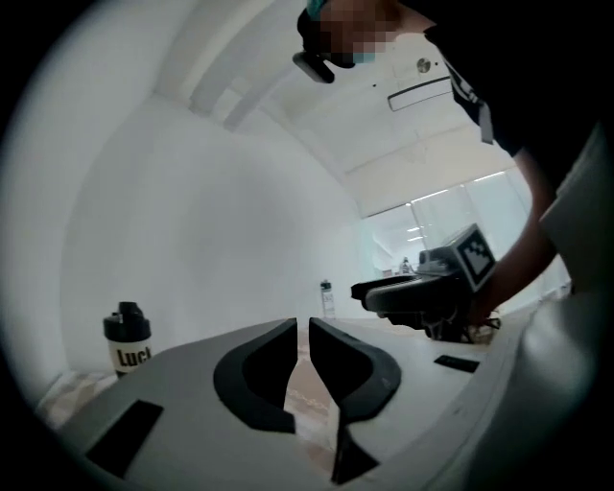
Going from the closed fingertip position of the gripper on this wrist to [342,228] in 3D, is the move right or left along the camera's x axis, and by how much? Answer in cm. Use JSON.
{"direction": "right", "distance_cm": 41.6}

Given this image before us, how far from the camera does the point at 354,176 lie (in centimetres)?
311.6

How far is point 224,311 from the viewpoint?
18.13 inches

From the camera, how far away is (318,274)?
100.8 cm

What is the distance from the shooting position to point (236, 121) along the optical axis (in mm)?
634

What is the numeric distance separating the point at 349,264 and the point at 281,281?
1.01 metres

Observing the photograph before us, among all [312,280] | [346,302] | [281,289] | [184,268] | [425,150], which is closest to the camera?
[184,268]

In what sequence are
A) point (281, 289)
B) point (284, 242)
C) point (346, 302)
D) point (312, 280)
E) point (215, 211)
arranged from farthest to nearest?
point (346, 302)
point (312, 280)
point (284, 242)
point (281, 289)
point (215, 211)

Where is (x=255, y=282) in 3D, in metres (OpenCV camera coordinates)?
(-0.225, 0.166, 0.603)

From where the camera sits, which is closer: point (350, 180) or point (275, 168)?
point (275, 168)

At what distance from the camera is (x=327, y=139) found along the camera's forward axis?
2299 millimetres

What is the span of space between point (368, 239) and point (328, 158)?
1754 millimetres

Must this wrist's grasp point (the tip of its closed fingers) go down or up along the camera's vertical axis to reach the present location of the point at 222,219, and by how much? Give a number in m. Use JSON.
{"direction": "up", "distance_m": 0.161}

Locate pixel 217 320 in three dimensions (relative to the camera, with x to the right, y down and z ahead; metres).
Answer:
(-0.317, 0.270, 0.428)

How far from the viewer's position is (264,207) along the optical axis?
30.20 inches

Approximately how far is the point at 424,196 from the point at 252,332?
3555 millimetres

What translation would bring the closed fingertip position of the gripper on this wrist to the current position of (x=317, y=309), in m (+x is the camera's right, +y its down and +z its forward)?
(0.057, 0.363, 0.770)

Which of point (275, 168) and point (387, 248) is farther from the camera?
point (387, 248)

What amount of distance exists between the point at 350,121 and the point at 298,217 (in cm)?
228.2

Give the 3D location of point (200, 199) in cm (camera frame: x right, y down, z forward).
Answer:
(-42.5, -18.0, 49.1)

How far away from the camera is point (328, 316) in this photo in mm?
806

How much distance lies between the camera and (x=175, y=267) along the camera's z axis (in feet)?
1.21

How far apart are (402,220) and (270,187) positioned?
3.00 meters

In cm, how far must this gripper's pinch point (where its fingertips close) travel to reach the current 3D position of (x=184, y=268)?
50.3

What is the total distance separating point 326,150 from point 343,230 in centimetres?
189.6

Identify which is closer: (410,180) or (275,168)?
(275,168)

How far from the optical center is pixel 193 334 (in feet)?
1.15
